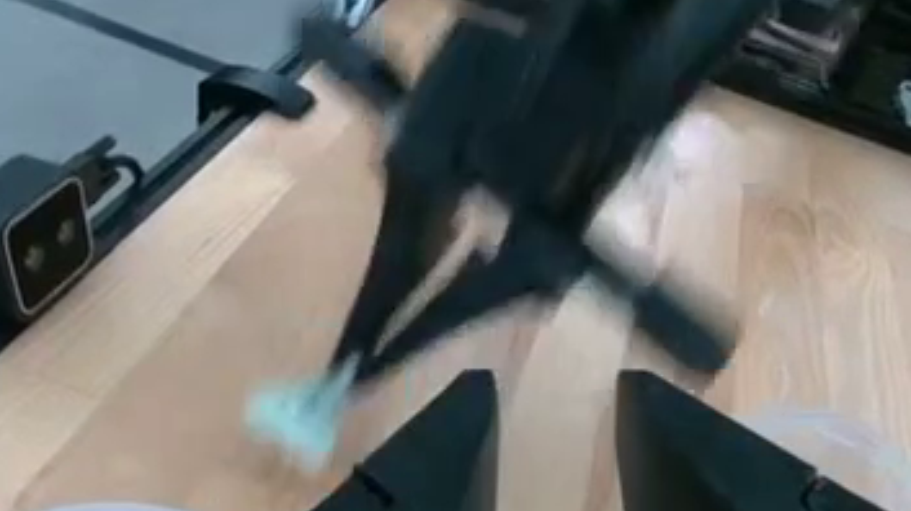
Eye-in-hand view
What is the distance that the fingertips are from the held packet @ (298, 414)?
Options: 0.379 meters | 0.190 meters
0.190 meters
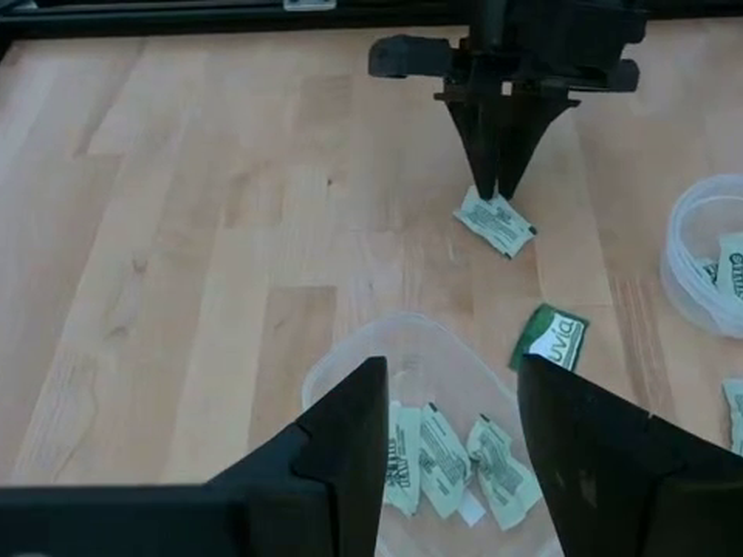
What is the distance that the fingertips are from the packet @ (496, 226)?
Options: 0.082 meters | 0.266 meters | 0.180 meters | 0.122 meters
0.266 meters
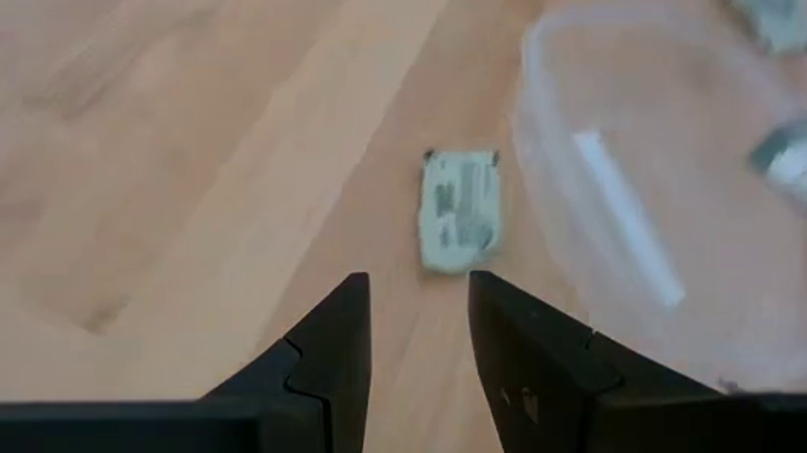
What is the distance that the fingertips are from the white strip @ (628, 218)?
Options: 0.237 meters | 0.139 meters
0.139 meters
